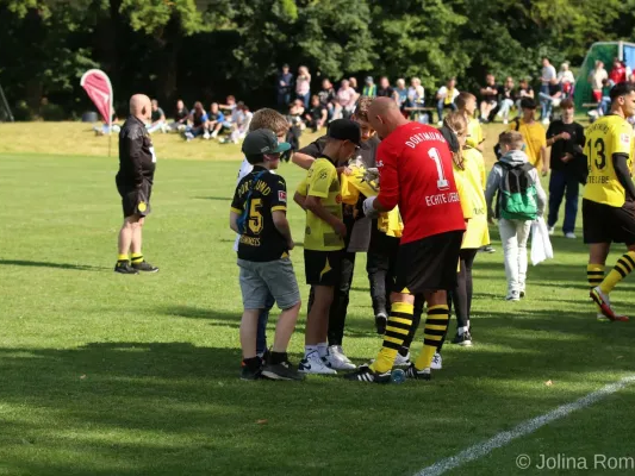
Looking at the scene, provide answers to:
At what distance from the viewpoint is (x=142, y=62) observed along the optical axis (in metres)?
62.8

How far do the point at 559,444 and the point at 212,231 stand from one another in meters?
13.0

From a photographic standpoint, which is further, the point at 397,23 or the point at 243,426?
the point at 397,23

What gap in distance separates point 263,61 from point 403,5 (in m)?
7.10

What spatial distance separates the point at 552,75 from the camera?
4523cm

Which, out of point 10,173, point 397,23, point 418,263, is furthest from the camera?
point 397,23

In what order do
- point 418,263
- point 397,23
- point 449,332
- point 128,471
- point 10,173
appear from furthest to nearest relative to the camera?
point 397,23 > point 10,173 > point 449,332 > point 418,263 > point 128,471

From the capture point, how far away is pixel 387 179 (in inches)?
327

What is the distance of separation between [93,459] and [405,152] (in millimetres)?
2959

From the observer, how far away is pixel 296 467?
6.41 metres

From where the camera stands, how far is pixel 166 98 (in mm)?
61482

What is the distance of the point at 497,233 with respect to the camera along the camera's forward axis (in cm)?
2008

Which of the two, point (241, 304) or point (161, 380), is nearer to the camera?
point (161, 380)

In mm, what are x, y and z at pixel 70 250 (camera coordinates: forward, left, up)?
(16770, 3216, -163)

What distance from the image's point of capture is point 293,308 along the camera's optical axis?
8.59 meters

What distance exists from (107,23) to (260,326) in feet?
183

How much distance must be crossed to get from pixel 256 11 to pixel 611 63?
17.5 meters

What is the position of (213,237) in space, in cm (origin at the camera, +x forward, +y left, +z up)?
(1865, 150, 1)

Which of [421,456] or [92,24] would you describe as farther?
[92,24]

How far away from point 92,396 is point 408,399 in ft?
6.47

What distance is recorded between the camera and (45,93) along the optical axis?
210ft

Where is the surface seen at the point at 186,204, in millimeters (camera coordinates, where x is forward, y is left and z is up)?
(24312, 2479, 642)

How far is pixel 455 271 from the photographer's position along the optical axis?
27.9 feet
